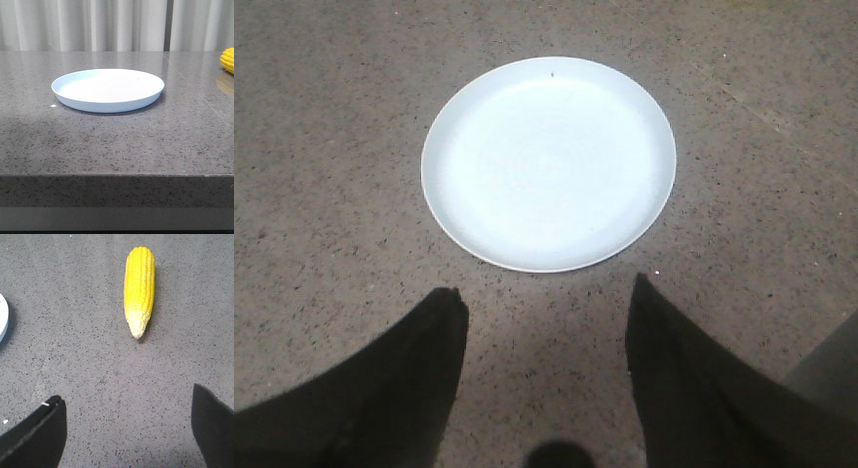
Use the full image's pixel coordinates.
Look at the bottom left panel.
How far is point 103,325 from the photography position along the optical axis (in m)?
0.369

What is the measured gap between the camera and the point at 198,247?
0.484 m

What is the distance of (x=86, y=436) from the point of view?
0.896ft

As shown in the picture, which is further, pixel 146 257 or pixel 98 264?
pixel 98 264

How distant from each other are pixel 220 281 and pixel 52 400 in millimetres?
407

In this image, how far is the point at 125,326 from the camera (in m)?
0.366

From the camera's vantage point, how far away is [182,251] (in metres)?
0.478

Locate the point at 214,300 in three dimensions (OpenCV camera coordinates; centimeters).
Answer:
(16.2, -8.5, 39.4)

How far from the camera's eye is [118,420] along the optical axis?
0.925 ft

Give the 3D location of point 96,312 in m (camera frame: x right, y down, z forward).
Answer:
(-0.033, -0.062, 0.386)

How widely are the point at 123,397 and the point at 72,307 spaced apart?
0.582 feet

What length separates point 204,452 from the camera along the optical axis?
10.4 centimetres

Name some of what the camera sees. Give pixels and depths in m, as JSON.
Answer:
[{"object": "corn", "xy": [140, 288], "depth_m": 0.352}]

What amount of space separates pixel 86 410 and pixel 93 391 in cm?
2.5

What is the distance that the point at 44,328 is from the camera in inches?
14.48

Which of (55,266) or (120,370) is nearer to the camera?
(120,370)

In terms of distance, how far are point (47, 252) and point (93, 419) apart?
1.187 ft
